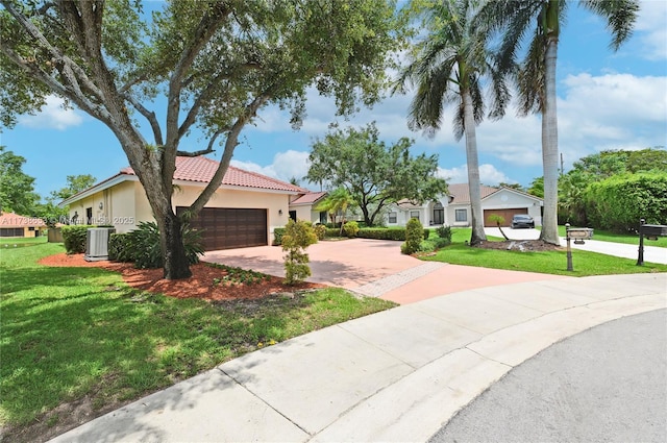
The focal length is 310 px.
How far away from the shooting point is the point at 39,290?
6.39 meters

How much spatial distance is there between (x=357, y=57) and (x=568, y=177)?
30050 mm

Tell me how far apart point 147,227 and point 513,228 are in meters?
29.4

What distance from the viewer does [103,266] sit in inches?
385

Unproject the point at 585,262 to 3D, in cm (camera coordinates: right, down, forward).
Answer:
(825, 133, 1007)

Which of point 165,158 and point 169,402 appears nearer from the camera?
point 169,402

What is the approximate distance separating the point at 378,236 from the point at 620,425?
21106 mm

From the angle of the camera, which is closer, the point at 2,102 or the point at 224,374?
the point at 224,374

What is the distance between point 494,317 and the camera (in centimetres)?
521

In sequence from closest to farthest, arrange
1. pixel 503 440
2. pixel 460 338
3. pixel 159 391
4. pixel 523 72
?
pixel 503 440
pixel 159 391
pixel 460 338
pixel 523 72

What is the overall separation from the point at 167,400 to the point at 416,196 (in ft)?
77.3

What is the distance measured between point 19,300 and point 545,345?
8.78 metres

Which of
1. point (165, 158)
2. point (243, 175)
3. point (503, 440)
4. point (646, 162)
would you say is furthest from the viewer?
point (646, 162)

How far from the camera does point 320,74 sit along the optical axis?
847 centimetres

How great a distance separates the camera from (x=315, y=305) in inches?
220

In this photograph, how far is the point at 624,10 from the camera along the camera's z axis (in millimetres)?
11789

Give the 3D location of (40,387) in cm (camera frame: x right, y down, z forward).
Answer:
(-279, 158, 292)

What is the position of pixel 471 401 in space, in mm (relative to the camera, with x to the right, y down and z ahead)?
(1309, 1709, 2912)

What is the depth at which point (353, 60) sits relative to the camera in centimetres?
798

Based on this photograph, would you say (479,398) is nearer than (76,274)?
Yes

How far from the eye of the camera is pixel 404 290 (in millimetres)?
7086

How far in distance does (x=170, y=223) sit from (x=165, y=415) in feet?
18.6

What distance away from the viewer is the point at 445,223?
4009cm
